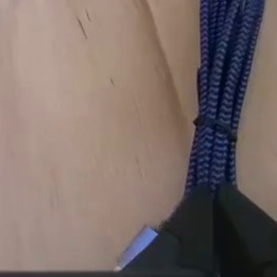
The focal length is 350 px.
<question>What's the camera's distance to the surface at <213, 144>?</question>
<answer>11.7cm</answer>
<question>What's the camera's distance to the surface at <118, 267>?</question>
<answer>12.0cm</answer>
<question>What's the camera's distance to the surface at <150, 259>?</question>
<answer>6.0cm</answer>
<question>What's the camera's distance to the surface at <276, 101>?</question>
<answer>12.3cm</answer>
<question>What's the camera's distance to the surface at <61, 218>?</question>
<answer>13.3cm</answer>
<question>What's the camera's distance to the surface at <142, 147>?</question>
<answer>13.2cm</answer>
